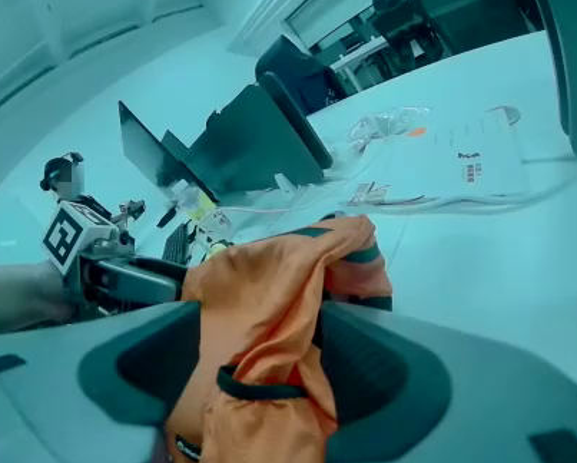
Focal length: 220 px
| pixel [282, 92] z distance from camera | 351 mm. |
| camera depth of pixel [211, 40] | 2414 mm. |
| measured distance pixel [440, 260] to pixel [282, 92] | 360 mm. |
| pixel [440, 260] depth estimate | 205 mm. |
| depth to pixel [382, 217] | 293 mm. |
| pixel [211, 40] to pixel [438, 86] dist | 3588 mm. |
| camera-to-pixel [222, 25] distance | 2472 mm. |
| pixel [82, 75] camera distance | 1573 mm. |
